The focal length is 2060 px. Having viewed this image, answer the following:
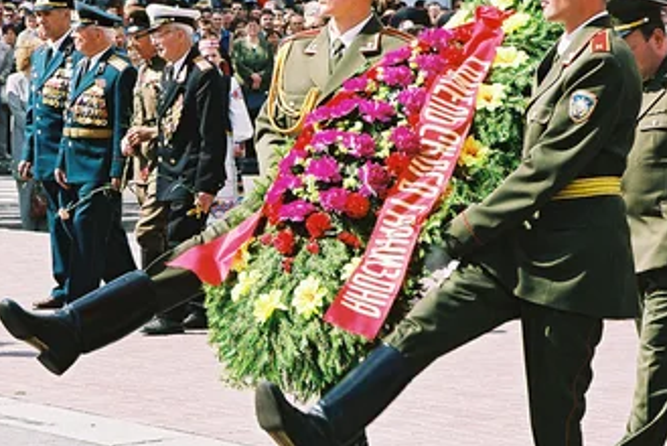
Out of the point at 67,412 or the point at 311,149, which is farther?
the point at 67,412

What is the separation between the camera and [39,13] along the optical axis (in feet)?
43.0

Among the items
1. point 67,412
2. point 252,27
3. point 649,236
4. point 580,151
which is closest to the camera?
point 580,151

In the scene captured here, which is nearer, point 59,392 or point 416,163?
point 416,163

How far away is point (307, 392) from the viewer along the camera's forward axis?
6344 millimetres

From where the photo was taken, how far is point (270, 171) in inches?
264

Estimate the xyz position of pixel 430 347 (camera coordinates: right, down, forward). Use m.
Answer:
(0.28, 0.36, 5.96)

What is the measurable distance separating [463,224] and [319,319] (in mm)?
555

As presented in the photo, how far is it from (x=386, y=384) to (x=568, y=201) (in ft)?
2.61

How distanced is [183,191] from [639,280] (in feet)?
16.9

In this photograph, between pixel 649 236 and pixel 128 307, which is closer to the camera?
pixel 128 307

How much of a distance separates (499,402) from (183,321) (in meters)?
3.59

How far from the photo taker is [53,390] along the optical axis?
10.3 m

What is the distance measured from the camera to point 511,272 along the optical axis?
6.08 m

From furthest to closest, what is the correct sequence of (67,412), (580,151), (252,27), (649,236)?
(252,27) → (67,412) → (649,236) → (580,151)

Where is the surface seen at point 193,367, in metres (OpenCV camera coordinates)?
(-0.77, 0.80, 11.26)

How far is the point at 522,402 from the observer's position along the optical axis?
9.98m

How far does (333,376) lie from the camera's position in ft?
20.6

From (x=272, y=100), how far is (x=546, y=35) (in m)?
0.96

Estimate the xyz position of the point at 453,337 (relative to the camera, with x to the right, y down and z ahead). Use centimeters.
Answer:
(35, 33, 601)

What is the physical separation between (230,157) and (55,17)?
1454 millimetres

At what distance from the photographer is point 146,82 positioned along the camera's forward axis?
512 inches

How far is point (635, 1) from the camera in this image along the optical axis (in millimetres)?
7779
